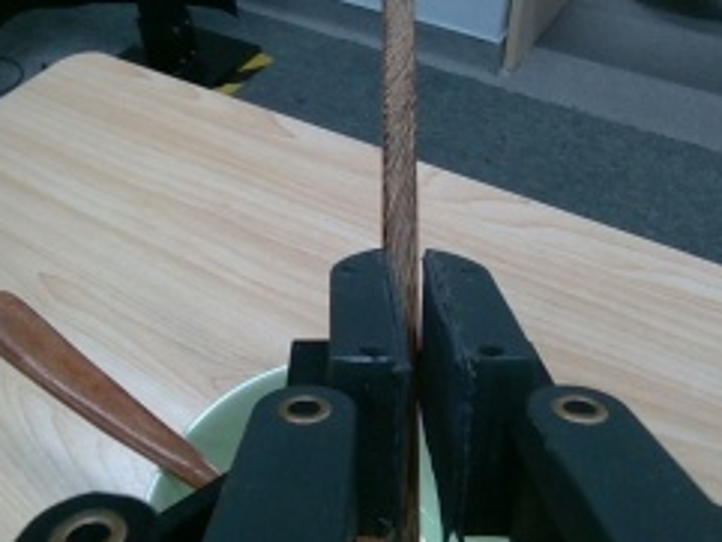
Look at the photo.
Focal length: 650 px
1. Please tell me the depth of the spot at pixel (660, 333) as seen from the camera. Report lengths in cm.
approx. 31.7 centimetres
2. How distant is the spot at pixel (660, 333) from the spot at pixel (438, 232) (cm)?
approx. 12.4 centimetres
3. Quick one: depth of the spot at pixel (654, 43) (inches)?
approx. 61.3 inches
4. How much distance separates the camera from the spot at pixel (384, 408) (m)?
approx. 0.077 metres
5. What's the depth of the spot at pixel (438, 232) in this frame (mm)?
approx. 366 millimetres
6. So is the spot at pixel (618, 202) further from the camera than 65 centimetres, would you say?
yes
